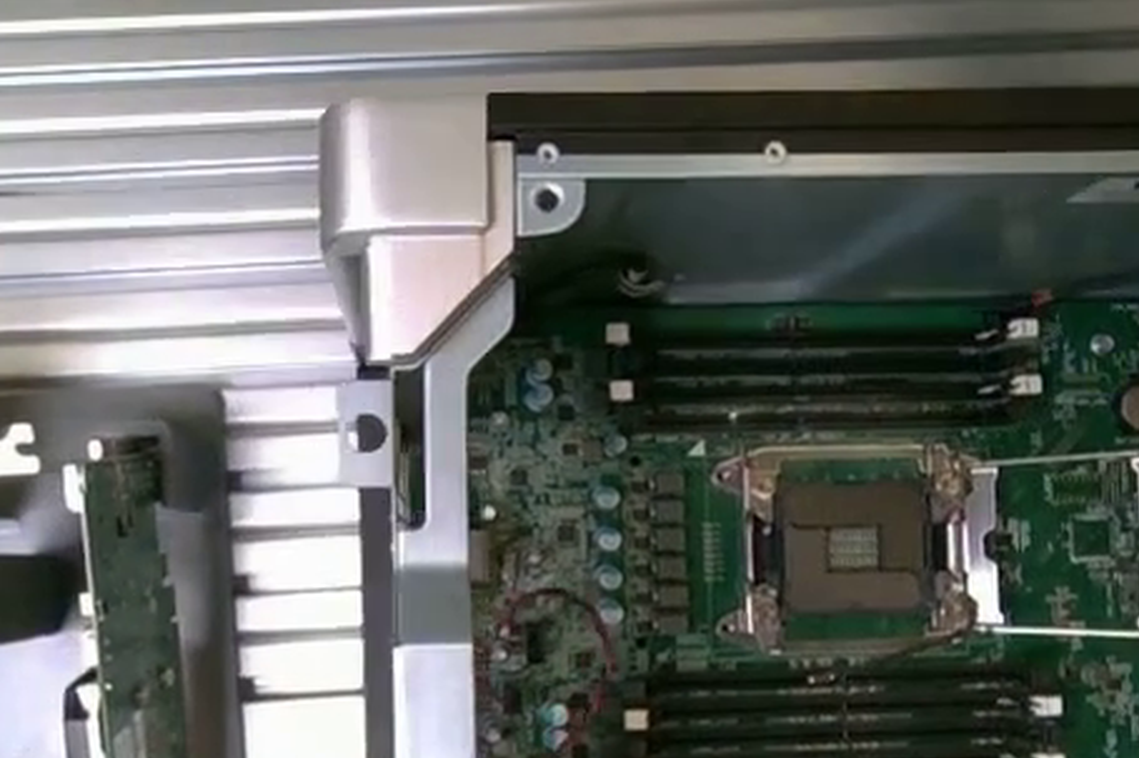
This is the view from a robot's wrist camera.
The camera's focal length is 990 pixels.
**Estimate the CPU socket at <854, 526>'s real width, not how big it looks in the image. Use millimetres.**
78 mm

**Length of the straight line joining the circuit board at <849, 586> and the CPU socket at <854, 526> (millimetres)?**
22 mm

